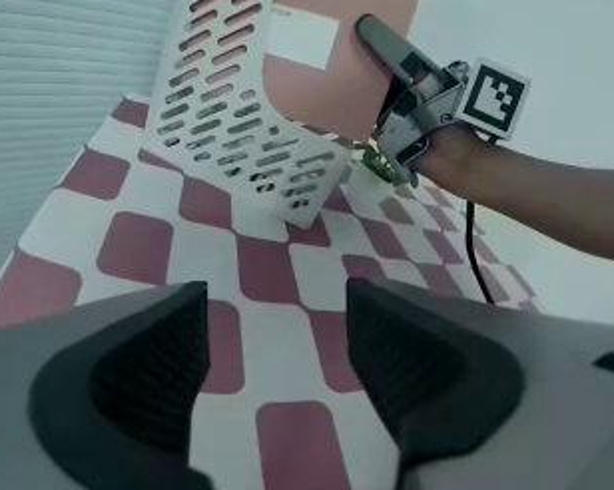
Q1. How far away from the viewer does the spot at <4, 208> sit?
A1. 43.4 centimetres

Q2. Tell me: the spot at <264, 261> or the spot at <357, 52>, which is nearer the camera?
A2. The spot at <357, 52>

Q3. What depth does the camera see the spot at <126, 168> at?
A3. 32.8 centimetres

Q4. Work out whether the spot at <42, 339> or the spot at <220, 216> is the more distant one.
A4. The spot at <220, 216>

